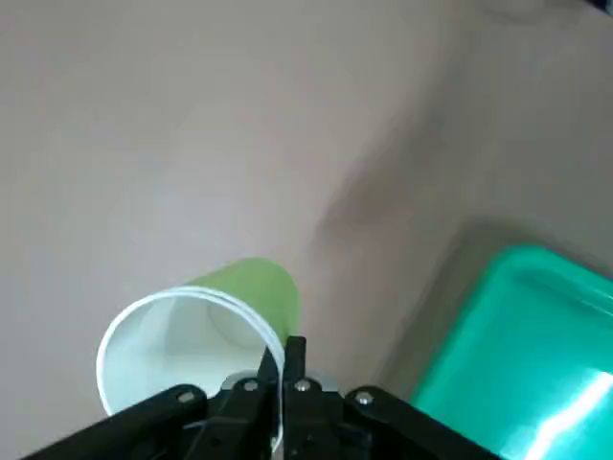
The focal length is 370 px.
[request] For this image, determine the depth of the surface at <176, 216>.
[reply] Approx. 30.8 cm.
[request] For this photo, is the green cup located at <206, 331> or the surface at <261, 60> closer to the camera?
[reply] The green cup located at <206, 331>.
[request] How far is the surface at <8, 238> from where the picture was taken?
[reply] Approx. 31.9 cm.
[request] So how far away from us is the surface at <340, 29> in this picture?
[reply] Approx. 28.0 cm.
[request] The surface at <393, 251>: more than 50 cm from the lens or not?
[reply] No.
